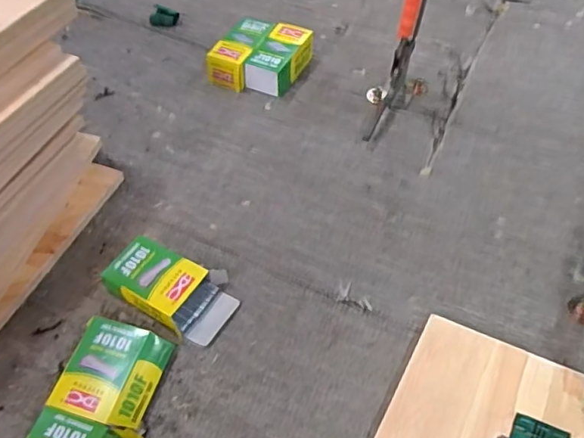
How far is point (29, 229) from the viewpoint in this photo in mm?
668

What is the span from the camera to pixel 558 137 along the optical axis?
836 millimetres

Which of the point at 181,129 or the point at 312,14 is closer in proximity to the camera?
the point at 181,129

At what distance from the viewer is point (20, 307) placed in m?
0.640

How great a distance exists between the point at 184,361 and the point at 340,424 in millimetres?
180

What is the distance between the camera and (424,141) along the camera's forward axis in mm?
829

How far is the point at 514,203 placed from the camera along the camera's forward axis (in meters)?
0.760

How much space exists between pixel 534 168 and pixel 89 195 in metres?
0.614

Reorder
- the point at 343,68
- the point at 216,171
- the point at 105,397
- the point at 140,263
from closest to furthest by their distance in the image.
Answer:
the point at 105,397 < the point at 140,263 < the point at 216,171 < the point at 343,68

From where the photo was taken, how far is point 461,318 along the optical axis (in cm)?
64.5

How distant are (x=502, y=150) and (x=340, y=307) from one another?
1.161 ft

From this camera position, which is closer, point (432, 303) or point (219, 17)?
point (432, 303)

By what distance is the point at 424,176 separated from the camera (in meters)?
0.788

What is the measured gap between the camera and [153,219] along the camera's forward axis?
735 millimetres

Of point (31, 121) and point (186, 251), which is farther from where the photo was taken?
point (186, 251)

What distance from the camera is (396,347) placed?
0.621 metres

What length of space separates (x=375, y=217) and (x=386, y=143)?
138 millimetres

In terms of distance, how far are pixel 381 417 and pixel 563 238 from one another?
33.8 centimetres

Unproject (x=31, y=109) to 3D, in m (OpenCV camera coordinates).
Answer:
(-0.282, -0.119, 0.575)

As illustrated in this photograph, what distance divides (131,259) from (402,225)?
0.349 meters

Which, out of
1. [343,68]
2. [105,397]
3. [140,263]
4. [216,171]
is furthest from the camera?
[343,68]

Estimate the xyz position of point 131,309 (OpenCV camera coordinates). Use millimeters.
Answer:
(-196, 110, 649)

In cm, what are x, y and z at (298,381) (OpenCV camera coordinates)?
(0.6, 17.7, 59.5)
